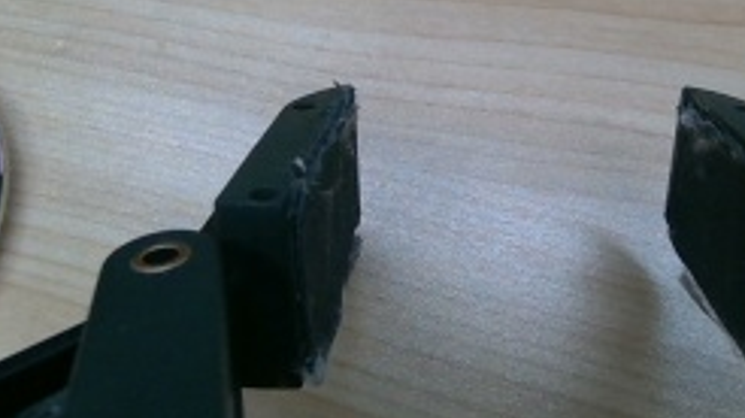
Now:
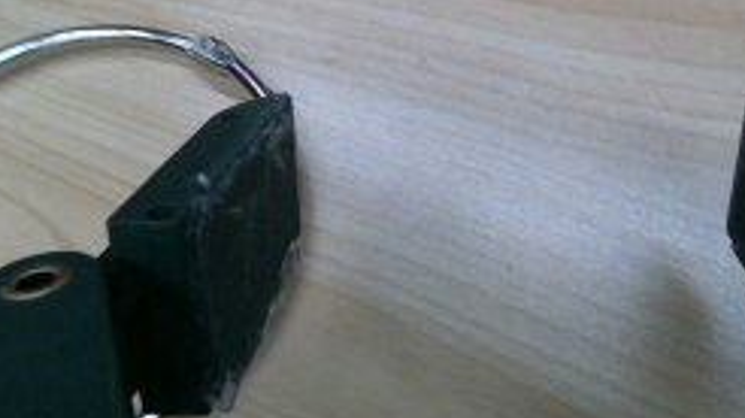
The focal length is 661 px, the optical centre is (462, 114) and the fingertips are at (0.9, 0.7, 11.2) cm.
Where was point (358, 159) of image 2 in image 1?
[78, 150]
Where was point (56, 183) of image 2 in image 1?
out of view
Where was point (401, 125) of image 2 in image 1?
[129, 113]
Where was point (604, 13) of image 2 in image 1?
out of view
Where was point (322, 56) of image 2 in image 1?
[49, 46]
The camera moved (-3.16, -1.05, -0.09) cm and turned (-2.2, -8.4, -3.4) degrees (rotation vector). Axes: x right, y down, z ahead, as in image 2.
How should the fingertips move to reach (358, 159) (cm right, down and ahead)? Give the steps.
Match in image 1: (78, 150)
Lens distortion: small
Corrected for the turn = (78, 150) rotated by (2.2, 8.4, 3.4) degrees = (198, 104)
Parallax in x = 198 - 358 = -160 px
Pixels from centre = 198 - 462 = -264 px
Depth = (focal length * move right - pixels from centre * move ahead) / parallax = (661 * (-3.16) - (-264) * (-0.09)) / (-160) = (-2088.76 - 23.76) / (-160) = -2112.52 / (-160) = 13.2 cm
Right of the camera = (x - centre x) * depth / focal length = (358 - 462) * 13.2 / 661 = -2.1 cm
Down from the camera = (y - centre y) * depth / focal length = (159 - 114) * 13.2 / 661 = 0.9 cm
Offset = (right, down, depth) - fingertips = (-2.1, 0.9, 13.2) - (0.9, 0.7, 11.2) = (-3.0, 0.2, 2.0) cm
Is that point where the fingertips would close? no
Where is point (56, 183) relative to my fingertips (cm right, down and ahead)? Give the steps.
Match in image 1: out of view, so can't triangulate
Depth ≈ 13.1 cm
Right of the camera = (x - centre x) * depth / focal length = (56 - 462) * 13.1 / 661 = -8.0 cm
Down from the camera = (y - centre y) * depth / focal length = (183 - 114) * 13.1 / 661 = 1.4 cm
Offset = (right, down, depth) - fingertips = (-8.0, 1.4, 13.1) - (0.9, 0.7, 11.2) = (-8.9, 0.7, 1.9) cm
Is that point where the fingertips would close? no
